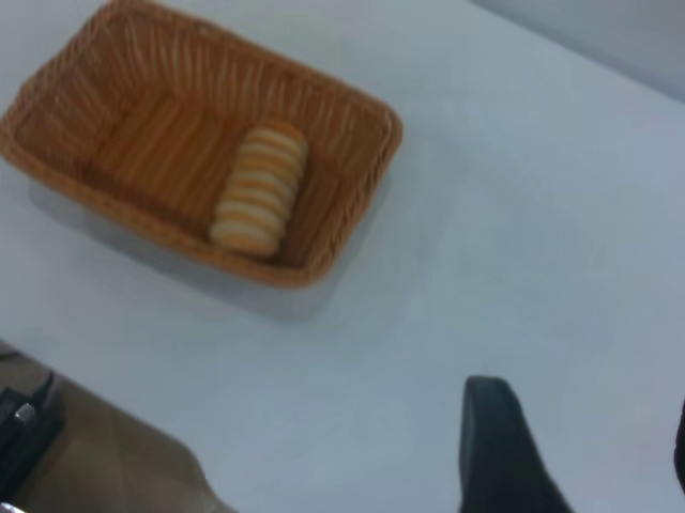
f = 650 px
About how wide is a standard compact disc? A standard compact disc is about 12 centimetres across.
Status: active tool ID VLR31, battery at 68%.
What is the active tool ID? The active tool ID is VLR31.
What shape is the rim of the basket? A rectangle with rounded corners
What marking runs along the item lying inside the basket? It has alternating pale and golden-brown bands across it.
Work out how far the basket at pixel (161, 230) is from the camera's viewpoint. Round it. 20 inches.
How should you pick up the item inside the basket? Grip it gently across its narrow sides and lift it straight up so you don't squash it or catch the basket's walls.
